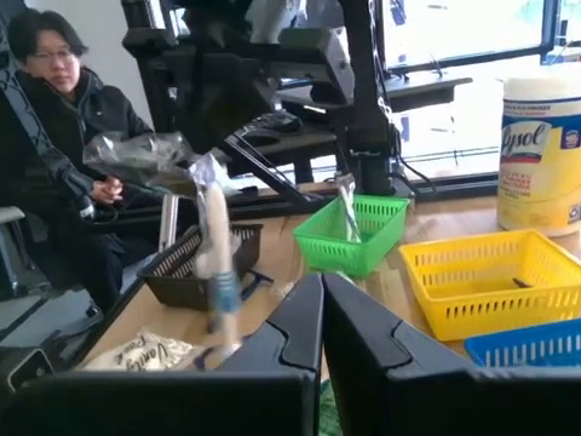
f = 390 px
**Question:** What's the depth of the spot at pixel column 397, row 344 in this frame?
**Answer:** Approx. 6.6 cm

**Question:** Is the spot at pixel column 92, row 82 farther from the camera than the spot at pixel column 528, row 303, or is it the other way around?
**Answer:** The spot at pixel column 92, row 82

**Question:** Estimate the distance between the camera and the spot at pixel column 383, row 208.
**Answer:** Approx. 58.5 cm

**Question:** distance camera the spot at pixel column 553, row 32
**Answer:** Approx. 290.8 cm

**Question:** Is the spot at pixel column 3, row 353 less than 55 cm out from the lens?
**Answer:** Yes

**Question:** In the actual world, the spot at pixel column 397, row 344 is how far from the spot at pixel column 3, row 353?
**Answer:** Approx. 44.6 cm

